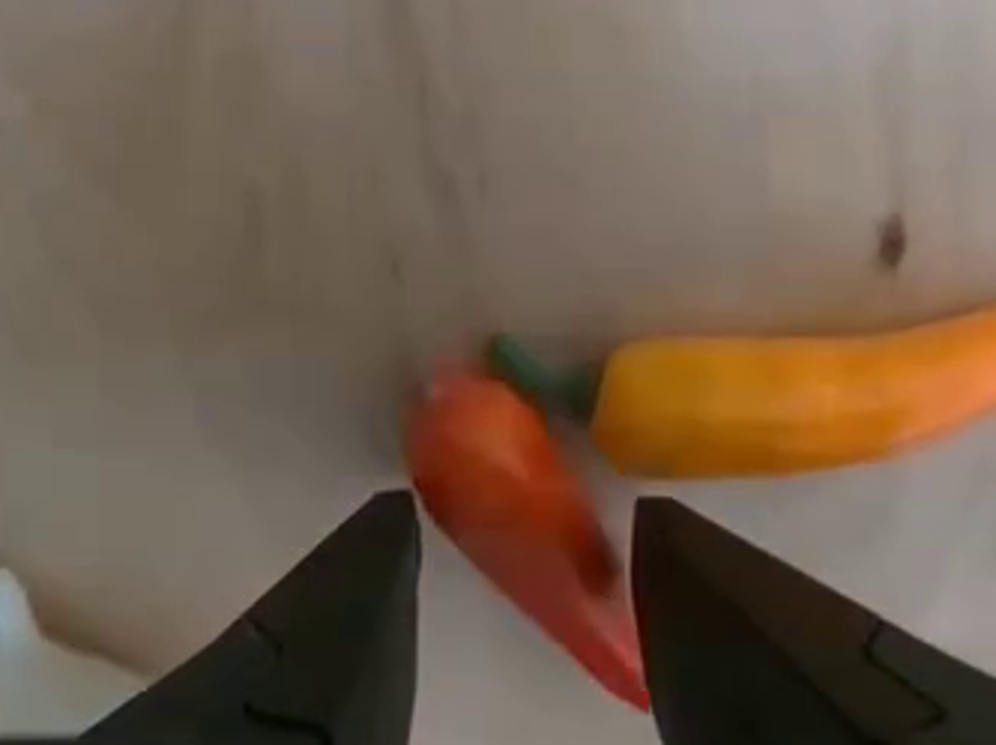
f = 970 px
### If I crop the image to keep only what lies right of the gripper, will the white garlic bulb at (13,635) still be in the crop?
no

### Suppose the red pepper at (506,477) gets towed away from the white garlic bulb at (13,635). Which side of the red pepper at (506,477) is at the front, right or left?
right

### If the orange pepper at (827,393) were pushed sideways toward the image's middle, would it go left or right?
left

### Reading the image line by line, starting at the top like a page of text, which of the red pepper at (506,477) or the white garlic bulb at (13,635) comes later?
the white garlic bulb

